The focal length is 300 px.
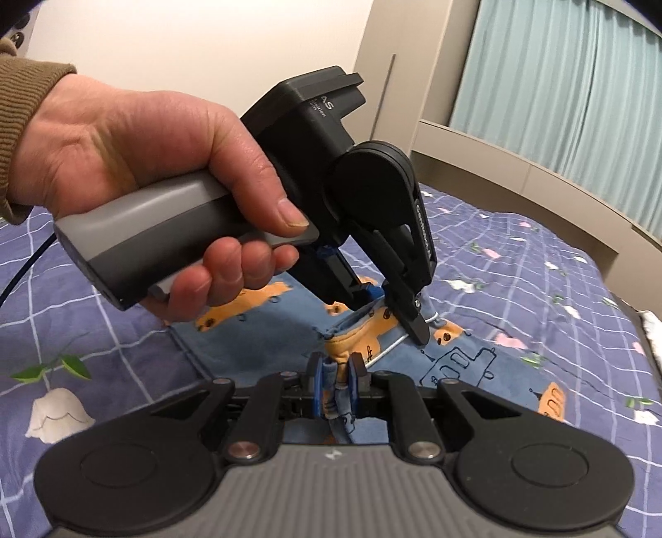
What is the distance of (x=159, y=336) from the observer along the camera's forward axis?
20.7cm

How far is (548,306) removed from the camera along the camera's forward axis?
0.410 meters

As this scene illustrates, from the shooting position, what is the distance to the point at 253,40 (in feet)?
3.540

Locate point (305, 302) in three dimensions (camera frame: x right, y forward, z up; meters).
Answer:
(-0.025, 0.280, -0.013)

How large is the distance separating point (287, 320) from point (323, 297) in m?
0.044

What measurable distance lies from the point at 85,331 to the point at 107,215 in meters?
0.157

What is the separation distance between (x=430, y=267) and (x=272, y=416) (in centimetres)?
13.2

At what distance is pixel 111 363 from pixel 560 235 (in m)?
1.895

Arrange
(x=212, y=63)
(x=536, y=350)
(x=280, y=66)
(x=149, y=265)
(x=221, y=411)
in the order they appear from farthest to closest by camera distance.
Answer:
(x=280, y=66)
(x=212, y=63)
(x=536, y=350)
(x=149, y=265)
(x=221, y=411)

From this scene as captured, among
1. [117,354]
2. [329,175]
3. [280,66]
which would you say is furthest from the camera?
[280,66]

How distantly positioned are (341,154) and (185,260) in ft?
0.283

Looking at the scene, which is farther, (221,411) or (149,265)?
(149,265)

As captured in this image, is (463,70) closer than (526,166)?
No

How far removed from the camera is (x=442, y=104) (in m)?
1.706

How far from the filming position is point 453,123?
1.841m

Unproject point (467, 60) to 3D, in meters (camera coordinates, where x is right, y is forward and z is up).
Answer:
(0.959, 1.577, 1.626)

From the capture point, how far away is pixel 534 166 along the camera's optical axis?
1.284 metres

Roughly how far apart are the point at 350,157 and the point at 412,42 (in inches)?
77.07

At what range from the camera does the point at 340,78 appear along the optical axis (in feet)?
0.461

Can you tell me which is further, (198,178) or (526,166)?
(526,166)

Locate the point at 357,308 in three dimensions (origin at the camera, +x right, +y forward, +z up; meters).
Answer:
(0.018, 0.228, -0.015)

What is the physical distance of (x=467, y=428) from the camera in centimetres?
6.3

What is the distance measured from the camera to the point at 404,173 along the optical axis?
0.132 m
